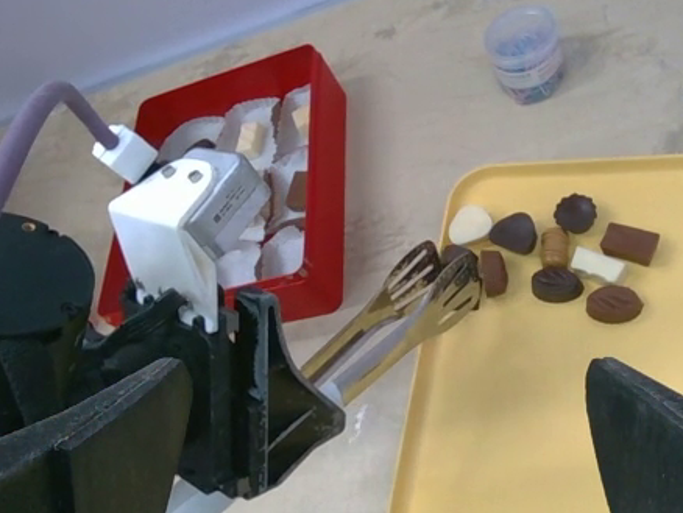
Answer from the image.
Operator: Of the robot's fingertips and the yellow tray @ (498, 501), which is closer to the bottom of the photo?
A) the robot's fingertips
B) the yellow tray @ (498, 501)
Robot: B)
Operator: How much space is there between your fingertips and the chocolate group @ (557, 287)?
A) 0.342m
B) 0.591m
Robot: A)
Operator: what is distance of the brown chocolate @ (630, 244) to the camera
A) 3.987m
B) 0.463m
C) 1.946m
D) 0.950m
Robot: B)
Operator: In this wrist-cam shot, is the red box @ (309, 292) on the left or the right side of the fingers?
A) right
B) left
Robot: B)
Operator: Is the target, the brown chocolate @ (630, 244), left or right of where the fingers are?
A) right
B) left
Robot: A)
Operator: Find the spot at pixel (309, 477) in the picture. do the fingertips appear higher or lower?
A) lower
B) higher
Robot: B)
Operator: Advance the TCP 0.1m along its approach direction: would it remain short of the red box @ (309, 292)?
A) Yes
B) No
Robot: A)
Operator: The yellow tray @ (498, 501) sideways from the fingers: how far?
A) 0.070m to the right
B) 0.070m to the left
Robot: A)
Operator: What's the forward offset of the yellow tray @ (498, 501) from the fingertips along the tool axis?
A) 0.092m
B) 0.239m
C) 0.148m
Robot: A)
